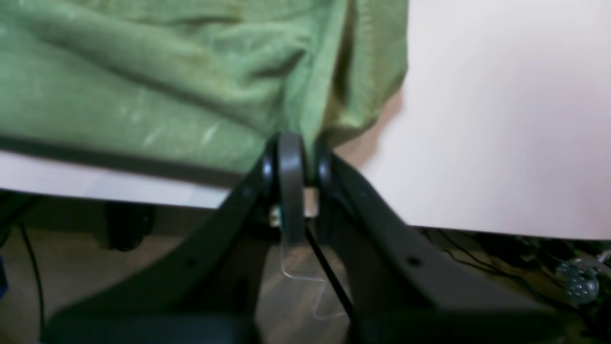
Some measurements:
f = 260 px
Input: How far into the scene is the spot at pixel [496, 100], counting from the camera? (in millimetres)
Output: About 172 mm
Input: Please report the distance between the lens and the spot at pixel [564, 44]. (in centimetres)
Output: About 17.4 cm
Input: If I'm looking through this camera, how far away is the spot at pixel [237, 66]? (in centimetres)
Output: About 11.5 cm
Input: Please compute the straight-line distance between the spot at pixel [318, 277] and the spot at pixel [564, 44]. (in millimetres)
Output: About 1118 mm
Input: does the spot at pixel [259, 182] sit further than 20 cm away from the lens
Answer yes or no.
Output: No
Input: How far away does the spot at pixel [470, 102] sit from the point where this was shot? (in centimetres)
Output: About 16.7 cm
